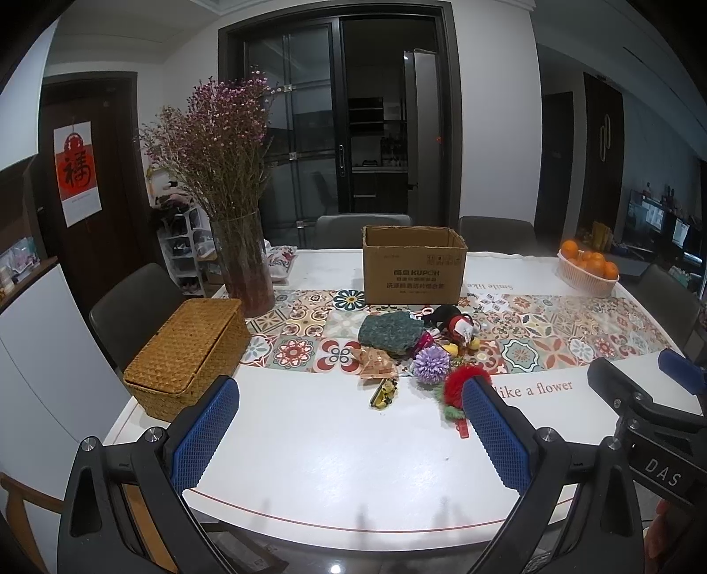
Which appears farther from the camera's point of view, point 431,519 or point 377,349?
point 377,349

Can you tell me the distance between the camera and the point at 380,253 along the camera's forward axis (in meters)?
0.579

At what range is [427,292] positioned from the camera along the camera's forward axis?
623 mm

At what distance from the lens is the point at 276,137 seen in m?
1.572

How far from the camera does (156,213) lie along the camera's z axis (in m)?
1.527

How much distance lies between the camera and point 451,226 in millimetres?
1677

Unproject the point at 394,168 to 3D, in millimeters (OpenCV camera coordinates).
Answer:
(589, -1749, 3272)

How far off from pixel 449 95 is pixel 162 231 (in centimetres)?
219.2

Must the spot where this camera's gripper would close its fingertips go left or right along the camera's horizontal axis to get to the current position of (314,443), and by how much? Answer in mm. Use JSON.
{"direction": "left", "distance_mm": 52}

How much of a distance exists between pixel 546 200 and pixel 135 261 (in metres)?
4.395

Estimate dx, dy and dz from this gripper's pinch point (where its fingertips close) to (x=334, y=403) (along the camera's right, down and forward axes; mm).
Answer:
(-25, 132, 286)

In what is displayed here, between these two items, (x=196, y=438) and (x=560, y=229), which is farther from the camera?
(x=560, y=229)

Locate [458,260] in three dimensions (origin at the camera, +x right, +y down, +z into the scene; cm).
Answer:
(24.0, -8.8, 56.9)

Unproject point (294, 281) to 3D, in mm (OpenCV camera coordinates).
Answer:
(-163, -56, 781)

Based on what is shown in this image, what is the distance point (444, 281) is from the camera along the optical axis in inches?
23.64

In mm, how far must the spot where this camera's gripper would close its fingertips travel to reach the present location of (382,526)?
268

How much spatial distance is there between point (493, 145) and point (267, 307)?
1.638 meters

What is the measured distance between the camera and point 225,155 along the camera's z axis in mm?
421

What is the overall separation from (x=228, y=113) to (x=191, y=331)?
16.44 inches

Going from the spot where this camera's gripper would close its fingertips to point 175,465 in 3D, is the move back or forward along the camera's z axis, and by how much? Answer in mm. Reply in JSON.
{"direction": "back", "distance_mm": 71}

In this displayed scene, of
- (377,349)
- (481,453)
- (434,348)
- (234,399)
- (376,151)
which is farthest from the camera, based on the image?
(376,151)

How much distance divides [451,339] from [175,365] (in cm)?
51.7

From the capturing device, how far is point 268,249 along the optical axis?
0.849 m

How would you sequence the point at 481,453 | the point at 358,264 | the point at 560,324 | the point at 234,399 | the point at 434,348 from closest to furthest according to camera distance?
1. the point at 234,399
2. the point at 481,453
3. the point at 434,348
4. the point at 560,324
5. the point at 358,264

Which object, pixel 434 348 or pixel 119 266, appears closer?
pixel 434 348

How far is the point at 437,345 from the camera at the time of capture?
46.9 centimetres

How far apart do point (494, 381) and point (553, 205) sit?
3390 mm
